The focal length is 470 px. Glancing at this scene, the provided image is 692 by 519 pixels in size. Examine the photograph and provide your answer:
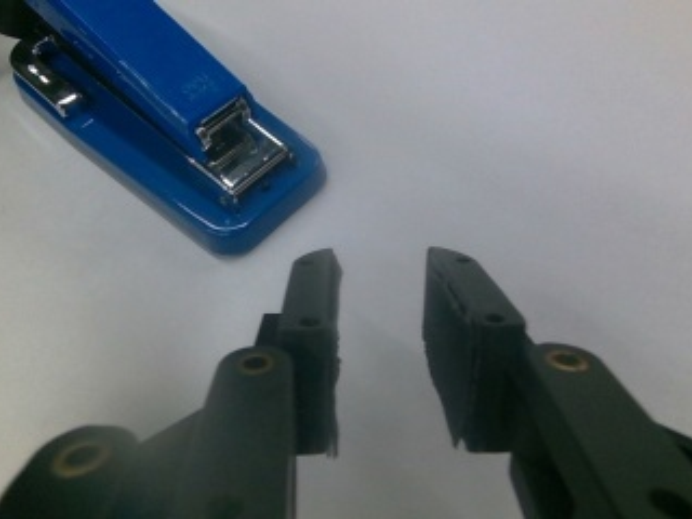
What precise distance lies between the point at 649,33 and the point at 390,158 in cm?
12.9

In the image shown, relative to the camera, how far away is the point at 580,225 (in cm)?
15.1

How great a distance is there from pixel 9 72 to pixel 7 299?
0.11 m

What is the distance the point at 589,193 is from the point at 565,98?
0.148ft

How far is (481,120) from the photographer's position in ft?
0.57

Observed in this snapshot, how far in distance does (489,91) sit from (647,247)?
3.14 inches

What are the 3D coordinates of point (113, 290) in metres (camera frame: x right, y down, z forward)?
(-0.071, 0.010, 0.142)

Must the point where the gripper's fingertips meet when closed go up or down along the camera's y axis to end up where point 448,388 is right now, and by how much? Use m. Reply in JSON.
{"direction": "down", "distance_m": 0.018}

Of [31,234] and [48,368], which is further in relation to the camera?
[31,234]

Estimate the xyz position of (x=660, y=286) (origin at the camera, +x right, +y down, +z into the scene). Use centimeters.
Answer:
(9.3, 0.8, 14.0)

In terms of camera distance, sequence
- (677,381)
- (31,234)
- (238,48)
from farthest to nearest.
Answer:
(238,48) → (31,234) → (677,381)

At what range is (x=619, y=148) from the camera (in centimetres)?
16.6

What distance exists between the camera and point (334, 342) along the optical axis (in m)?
0.08

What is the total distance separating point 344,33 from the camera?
0.20 metres

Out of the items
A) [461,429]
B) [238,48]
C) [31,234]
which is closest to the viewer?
[461,429]

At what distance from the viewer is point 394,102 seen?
7.06 inches

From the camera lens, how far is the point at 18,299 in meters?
0.14

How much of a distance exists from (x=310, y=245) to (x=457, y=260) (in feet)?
0.21

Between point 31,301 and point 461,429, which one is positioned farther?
point 31,301

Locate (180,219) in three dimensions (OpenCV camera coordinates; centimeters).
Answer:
(-5.2, -1.3, 14.7)

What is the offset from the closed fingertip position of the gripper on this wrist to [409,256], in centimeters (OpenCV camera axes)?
(1.3, -0.7, 3.4)

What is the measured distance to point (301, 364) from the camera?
0.08 meters

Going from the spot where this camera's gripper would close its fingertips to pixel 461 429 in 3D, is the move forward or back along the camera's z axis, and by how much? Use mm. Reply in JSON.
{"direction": "back", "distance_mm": 29}

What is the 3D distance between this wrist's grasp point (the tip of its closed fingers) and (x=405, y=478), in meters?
0.05

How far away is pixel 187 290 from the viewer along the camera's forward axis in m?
0.14

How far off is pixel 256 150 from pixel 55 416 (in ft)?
0.31
